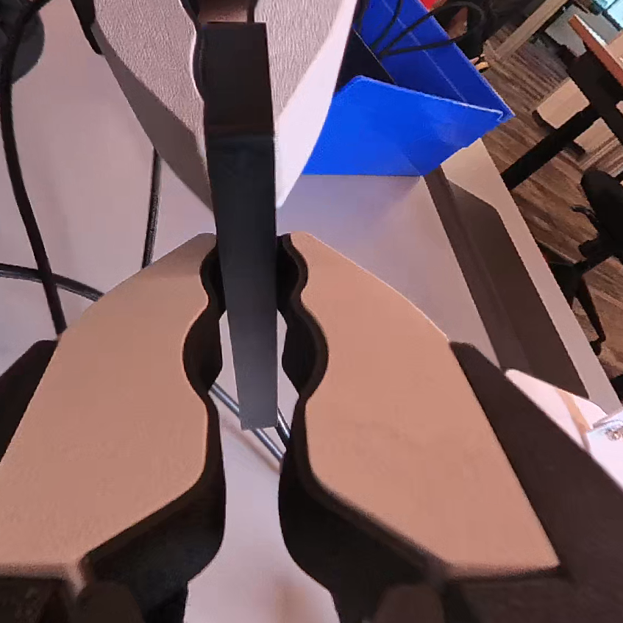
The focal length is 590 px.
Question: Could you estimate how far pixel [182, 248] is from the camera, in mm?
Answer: 116 millimetres.

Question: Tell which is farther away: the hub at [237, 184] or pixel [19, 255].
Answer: Pixel [19, 255].

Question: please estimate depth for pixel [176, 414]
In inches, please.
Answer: 3.2 inches.

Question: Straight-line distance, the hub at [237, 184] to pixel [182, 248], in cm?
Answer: 3.0 centimetres.

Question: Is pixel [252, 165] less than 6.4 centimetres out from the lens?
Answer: No.

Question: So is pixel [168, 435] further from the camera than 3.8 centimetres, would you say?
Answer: Yes.

